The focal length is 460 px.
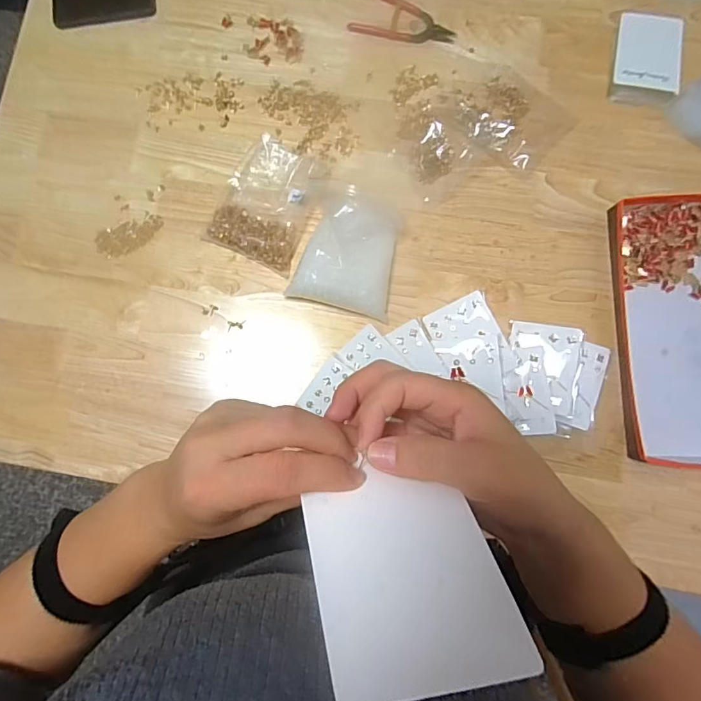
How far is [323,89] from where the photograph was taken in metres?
0.66

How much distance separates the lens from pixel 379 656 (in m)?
0.17

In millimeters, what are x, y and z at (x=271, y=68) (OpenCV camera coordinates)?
(-118, -416, 665)

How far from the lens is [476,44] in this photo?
2.212 ft

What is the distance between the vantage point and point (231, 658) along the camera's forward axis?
226mm

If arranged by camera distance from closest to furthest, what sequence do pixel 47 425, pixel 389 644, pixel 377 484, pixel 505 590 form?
pixel 389 644 → pixel 505 590 → pixel 377 484 → pixel 47 425

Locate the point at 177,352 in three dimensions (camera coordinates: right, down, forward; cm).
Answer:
(-23.5, 0.2, 60.9)

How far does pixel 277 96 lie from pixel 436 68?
230 millimetres

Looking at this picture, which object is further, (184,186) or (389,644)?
(184,186)

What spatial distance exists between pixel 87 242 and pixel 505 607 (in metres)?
0.66

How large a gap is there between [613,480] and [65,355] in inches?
28.94

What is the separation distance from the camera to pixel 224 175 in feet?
2.10

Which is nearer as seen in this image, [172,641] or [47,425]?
[172,641]

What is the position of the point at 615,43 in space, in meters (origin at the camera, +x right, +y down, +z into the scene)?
(0.357, -0.418, 0.649)

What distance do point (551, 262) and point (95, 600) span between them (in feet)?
2.03

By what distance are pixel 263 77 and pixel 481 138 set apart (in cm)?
32.7

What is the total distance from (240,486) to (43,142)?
2.359 ft

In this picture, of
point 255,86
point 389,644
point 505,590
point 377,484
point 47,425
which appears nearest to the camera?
point 389,644

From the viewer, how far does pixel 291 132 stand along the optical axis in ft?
2.14

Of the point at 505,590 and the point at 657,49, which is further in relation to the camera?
the point at 657,49

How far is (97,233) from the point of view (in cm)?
62.4

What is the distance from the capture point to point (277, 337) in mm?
623

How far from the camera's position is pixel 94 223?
0.63 metres
